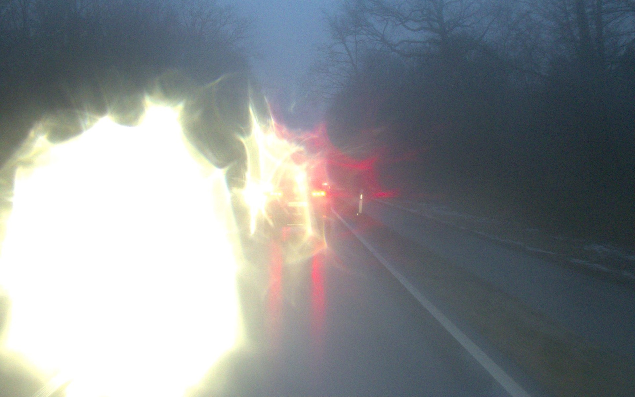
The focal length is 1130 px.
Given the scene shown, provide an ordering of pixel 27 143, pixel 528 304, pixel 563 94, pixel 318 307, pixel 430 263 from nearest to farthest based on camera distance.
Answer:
pixel 528 304 → pixel 430 263 → pixel 318 307 → pixel 563 94 → pixel 27 143

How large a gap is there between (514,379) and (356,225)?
2003 centimetres

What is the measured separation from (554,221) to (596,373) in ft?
97.9

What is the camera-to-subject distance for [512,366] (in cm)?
887

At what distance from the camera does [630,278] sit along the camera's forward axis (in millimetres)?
18835

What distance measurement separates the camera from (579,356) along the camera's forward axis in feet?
34.5

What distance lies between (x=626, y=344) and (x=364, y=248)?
17558 mm

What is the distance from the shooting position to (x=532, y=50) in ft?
132

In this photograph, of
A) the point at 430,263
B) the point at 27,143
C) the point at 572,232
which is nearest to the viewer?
the point at 430,263

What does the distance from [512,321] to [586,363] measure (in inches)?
110

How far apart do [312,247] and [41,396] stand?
20.9 m

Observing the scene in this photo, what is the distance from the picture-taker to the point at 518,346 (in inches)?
423

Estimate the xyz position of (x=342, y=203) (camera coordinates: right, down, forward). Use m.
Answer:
(0.68, 0.22, 28.74)

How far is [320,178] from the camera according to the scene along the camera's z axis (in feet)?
94.4

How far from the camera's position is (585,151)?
129 feet

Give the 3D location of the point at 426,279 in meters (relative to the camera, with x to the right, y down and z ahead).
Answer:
(1.77, 1.35, 18.06)

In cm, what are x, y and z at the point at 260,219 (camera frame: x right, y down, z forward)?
(-138, 63, 2867)

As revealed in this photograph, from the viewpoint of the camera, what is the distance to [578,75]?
38.6 metres

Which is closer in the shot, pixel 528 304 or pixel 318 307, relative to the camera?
pixel 528 304

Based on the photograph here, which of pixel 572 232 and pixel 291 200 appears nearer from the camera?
pixel 291 200

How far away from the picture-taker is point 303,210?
28.7m

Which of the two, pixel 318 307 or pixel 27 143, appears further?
pixel 27 143

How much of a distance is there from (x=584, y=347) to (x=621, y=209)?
20.7 m
